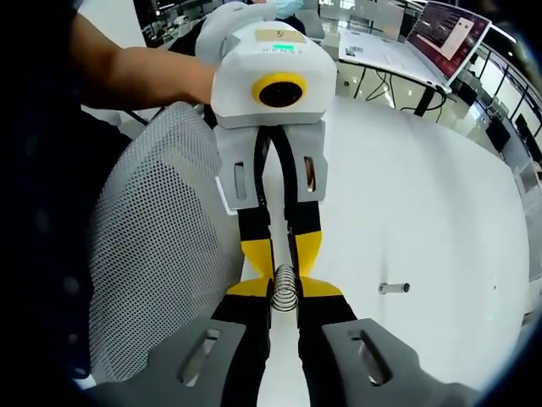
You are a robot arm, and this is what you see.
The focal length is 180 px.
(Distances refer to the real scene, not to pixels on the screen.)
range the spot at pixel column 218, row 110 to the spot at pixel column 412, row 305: 32.8 centimeters
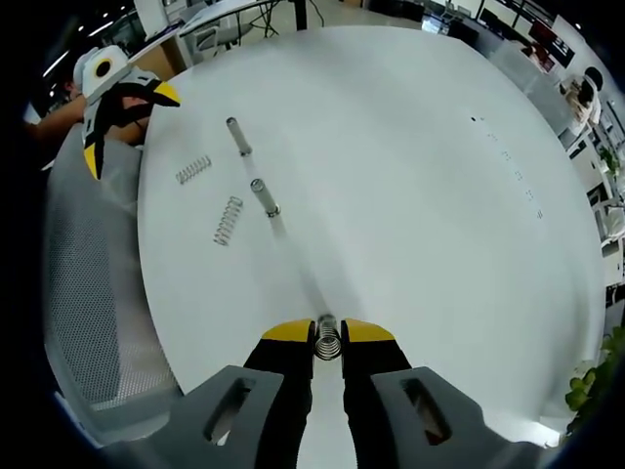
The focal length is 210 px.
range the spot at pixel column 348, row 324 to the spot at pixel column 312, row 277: 8.9 centimeters
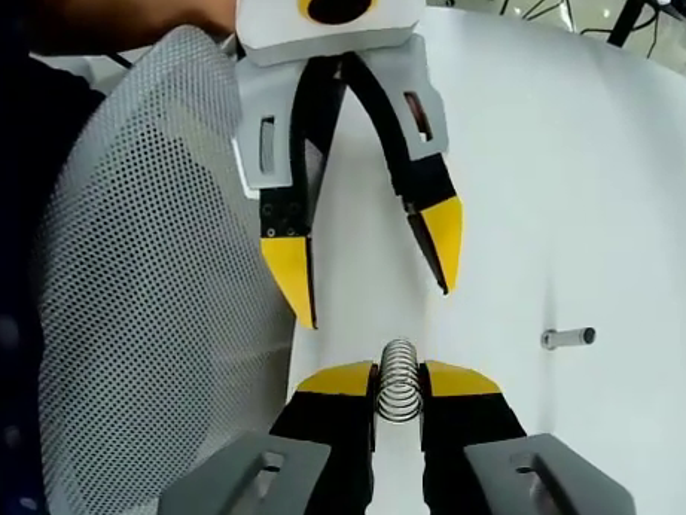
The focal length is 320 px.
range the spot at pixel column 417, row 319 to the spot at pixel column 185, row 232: 17.3 centimeters
